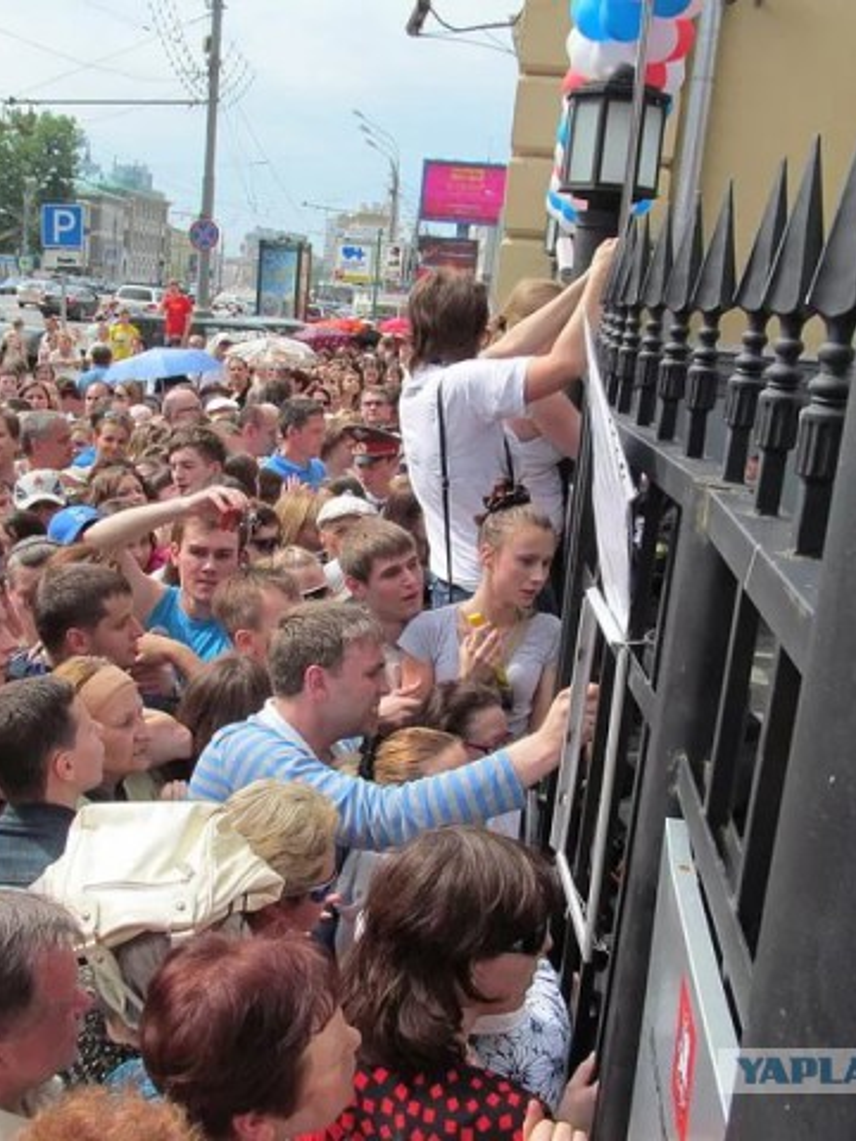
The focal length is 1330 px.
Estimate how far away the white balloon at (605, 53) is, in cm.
654.3
